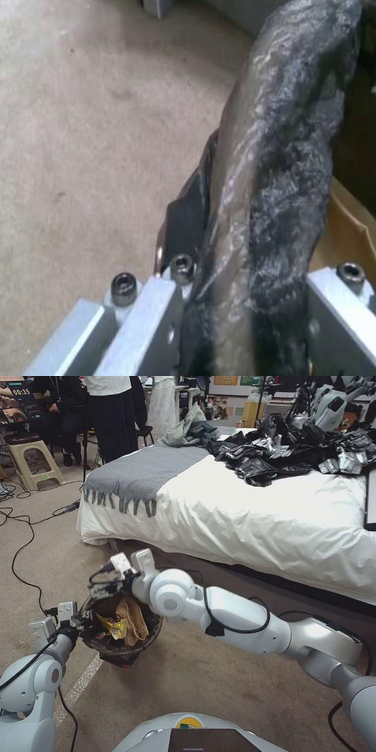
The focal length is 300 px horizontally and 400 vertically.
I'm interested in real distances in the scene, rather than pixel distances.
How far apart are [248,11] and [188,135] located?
1.000 feet

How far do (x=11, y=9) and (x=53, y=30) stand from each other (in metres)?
0.12

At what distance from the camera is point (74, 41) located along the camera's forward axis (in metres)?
0.64

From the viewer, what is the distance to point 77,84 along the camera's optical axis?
58.2 cm

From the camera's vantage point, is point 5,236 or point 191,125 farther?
point 191,125

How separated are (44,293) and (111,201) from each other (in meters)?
0.14

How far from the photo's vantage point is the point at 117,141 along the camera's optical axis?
528 millimetres

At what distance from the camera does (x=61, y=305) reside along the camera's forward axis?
0.40 metres

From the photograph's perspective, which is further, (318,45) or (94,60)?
(94,60)

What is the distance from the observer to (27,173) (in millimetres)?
482

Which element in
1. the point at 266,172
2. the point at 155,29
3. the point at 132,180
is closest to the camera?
the point at 266,172

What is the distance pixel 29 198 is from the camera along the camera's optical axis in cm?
46.2

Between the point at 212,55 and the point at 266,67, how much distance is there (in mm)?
576

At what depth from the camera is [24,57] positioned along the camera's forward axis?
1.974 feet

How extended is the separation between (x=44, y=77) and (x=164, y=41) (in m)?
0.26

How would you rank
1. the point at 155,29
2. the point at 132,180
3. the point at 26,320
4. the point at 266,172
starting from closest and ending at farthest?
the point at 266,172, the point at 26,320, the point at 132,180, the point at 155,29

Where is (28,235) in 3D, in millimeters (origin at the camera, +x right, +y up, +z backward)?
(-230, -52, -435)

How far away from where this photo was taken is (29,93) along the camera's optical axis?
56.0 centimetres

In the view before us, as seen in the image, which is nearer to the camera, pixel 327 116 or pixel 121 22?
pixel 327 116

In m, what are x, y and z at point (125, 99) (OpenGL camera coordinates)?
(-0.119, 0.126, -0.575)

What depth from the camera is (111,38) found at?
657mm

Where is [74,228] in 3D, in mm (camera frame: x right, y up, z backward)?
(-167, -46, -447)
